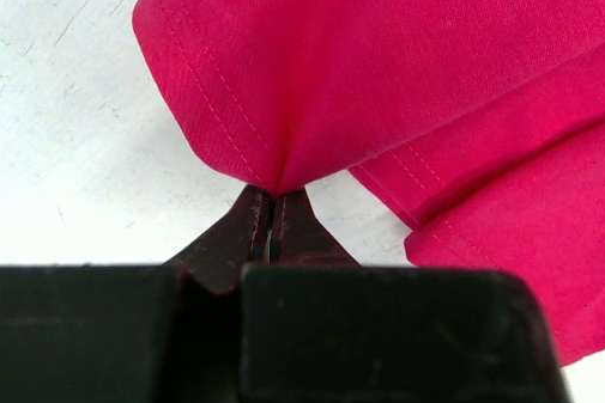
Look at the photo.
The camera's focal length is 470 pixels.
how far ahead along the gripper direction is the pink t-shirt at (461, 24)
Tell me briefly.
Answer: Approximately 1.5 cm.
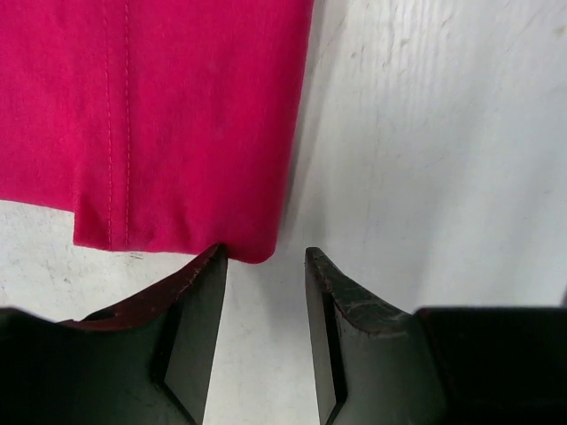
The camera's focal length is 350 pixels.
how far ahead along the gripper direction is the pink t-shirt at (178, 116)
Tell me briefly.
Answer: Approximately 2.8 cm.
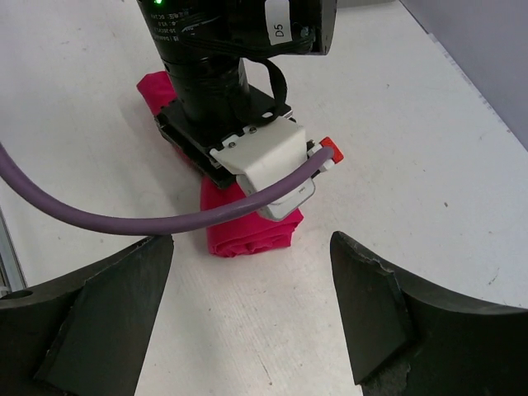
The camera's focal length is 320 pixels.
how far ahead along the gripper direction is the roll at (248, 233)
Tell me briefly.
Answer: Approximately 8.6 cm.
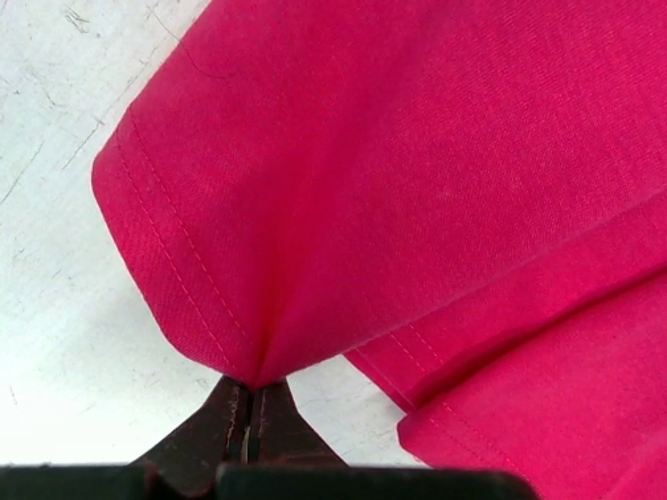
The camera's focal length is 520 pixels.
how far ahead along the gripper direction is the cloth at (433, 200)
Tell me briefly.
Answer: Approximately 1.6 cm.
